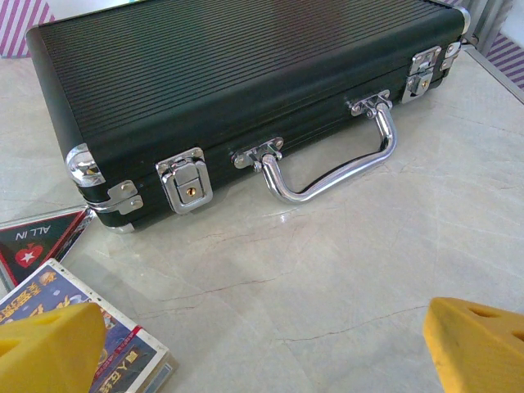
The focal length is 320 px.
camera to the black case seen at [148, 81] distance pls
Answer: 0.196 m
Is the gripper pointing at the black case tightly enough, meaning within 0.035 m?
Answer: nope
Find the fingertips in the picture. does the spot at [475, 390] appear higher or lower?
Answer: lower
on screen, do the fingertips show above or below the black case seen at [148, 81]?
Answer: below
